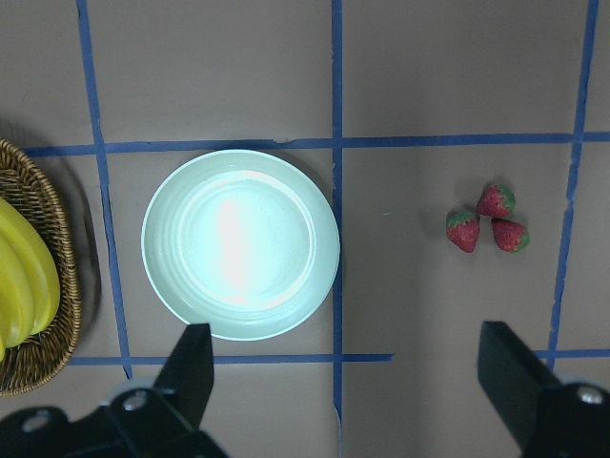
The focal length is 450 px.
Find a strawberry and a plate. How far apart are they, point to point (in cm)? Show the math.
Strawberry: pixel (462, 224), depth: about 43.8 cm
Plate: pixel (240, 234), depth: about 46.2 cm
Gap across the image: about 22.2 cm
Depth gap = 46.2 - 43.8 = 2.4 cm
Total distance = sqrt(gap across the image^2 + depth gap^2) = sqrt(22.2^2 + 2.4^2) = 22.3 cm
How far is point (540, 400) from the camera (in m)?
0.108
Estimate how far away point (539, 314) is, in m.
0.490
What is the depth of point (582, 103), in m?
0.435
